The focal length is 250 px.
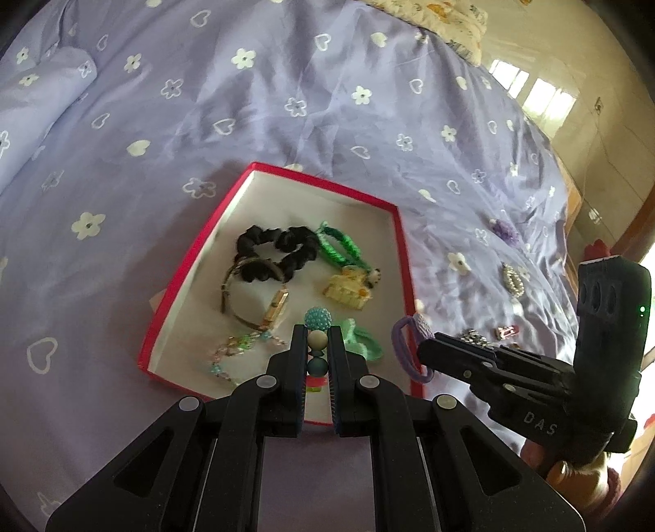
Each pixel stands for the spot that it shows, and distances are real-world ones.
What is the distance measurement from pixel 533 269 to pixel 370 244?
0.490 metres

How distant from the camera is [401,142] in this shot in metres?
0.476

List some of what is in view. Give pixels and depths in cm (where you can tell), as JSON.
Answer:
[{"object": "pearl brooch", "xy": [513, 279], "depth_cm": 37.2}, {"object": "red box", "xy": [322, 184], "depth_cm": 33.1}, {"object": "black scrunchie", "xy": [282, 246], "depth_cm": 24.9}, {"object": "purple flower tie", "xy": [505, 229]}]

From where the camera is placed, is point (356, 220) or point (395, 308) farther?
point (356, 220)

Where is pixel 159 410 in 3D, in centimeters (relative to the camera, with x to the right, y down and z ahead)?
(-10.9, 9.8, 13.0)

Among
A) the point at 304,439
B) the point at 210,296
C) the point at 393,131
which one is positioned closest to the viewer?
the point at 304,439

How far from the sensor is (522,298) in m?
0.352

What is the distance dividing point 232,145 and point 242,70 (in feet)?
0.538

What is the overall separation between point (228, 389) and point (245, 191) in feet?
0.782

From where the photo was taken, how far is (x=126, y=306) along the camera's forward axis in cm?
16.7

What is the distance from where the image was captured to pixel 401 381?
0.663ft

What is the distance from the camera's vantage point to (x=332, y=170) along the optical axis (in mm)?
383

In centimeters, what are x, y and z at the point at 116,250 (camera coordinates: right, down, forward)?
(-19.5, -1.9, 19.0)

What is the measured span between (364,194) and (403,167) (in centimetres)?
17.9

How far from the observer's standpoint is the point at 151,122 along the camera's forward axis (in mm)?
297

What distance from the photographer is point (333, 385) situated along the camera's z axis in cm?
7.9

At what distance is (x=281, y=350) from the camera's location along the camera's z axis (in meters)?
0.194

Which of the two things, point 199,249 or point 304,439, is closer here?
point 304,439
